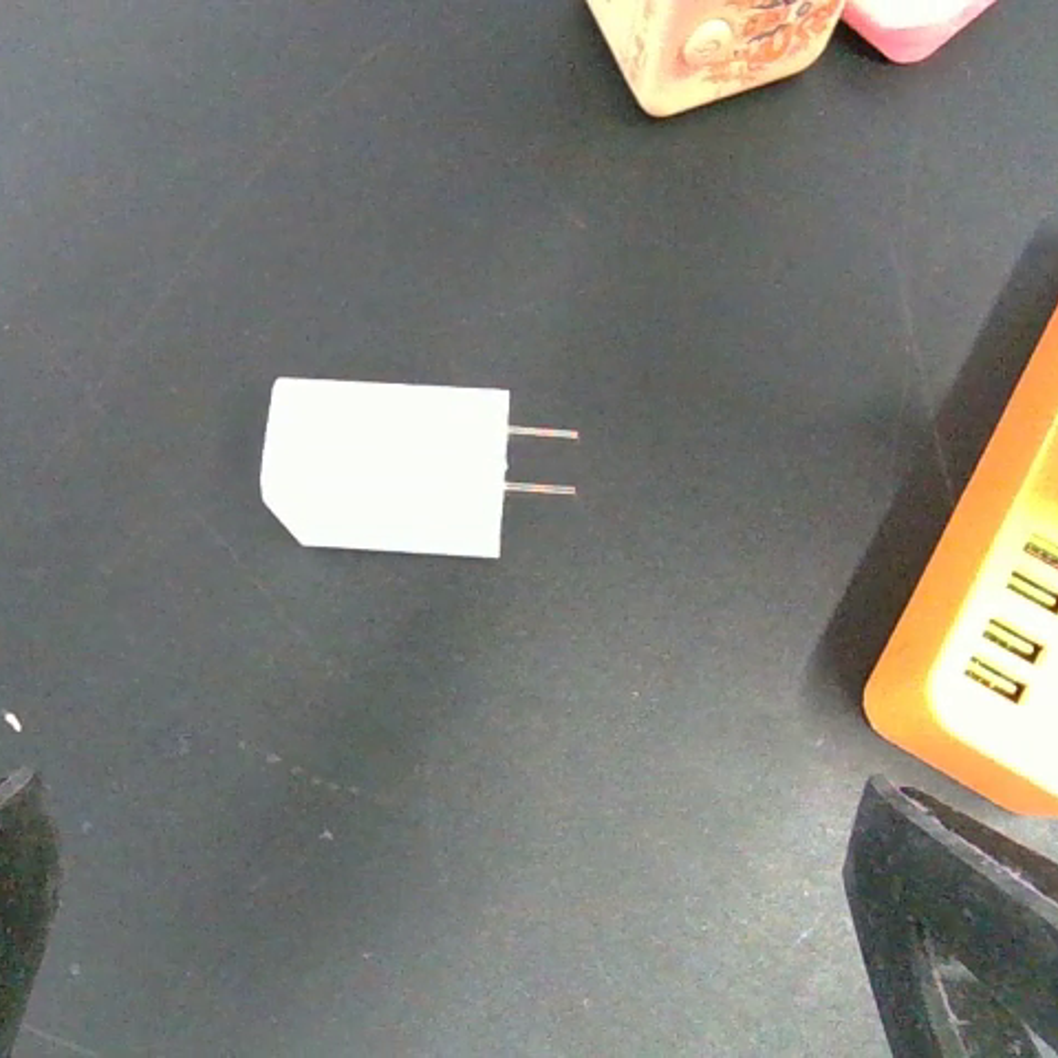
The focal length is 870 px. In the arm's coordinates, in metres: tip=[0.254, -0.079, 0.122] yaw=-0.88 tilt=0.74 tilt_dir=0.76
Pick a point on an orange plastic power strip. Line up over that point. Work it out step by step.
Orange plastic power strip: at (1008, 682)
Going straight down, the gripper lands at: (487, 810)
Offset right in the image ≈ 0.110 m
Offset up in the image ≈ 0.027 m
Image right, in the arm's axes = (cos(yaw), sin(yaw)) = (cos(-0.88), sin(-0.88)) = (0.637, -0.771)
Image up, in the arm's axes = (-sin(yaw), cos(yaw)) = (0.771, 0.637)
Move = offset right × image right + offset up × image up = 0.110 × (0.637, -0.771) + 0.027 × (0.771, 0.637) = (0.091, -0.068) m
New position = tip + move = (0.254, -0.079) + (0.091, -0.068) = (0.345, -0.147) m
Distance to move = √(0.091² + (-0.068)²) = 0.114 m
Lined up before moving (within 0.02 m)? 0.114 ≥ 0.02, so no
